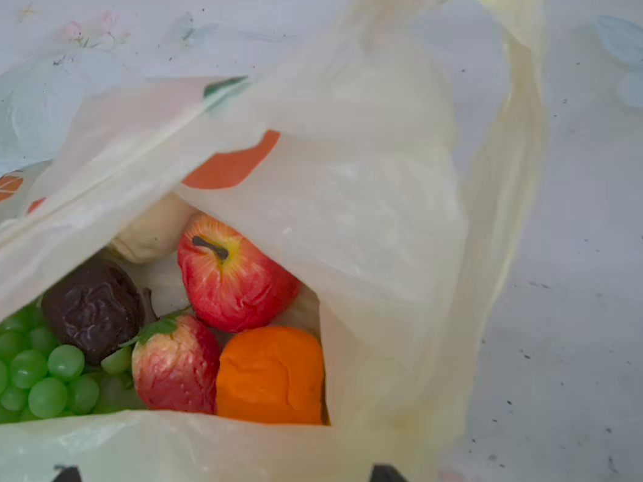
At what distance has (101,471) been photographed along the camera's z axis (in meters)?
0.154

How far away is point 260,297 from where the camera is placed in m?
0.212

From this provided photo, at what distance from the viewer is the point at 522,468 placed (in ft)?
0.774

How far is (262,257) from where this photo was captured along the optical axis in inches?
8.31

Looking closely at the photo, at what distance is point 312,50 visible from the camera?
0.117 metres

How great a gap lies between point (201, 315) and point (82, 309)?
6.6cm

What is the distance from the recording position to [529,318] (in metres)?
0.270

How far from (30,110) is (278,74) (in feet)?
1.111

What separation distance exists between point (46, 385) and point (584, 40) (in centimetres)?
42.6

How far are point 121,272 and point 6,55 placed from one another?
1.008ft

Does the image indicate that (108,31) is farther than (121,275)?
Yes

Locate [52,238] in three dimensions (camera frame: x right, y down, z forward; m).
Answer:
(-0.079, -0.001, 0.106)

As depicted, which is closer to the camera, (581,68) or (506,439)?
(506,439)

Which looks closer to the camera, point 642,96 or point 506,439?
point 506,439

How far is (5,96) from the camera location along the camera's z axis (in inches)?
13.17

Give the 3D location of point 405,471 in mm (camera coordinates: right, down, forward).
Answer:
(33, 92, 184)

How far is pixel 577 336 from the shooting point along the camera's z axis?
267 millimetres

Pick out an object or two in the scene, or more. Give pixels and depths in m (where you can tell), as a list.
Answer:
- plastic bag [383,173]
- fake fruits [176,363]: 0.198 m
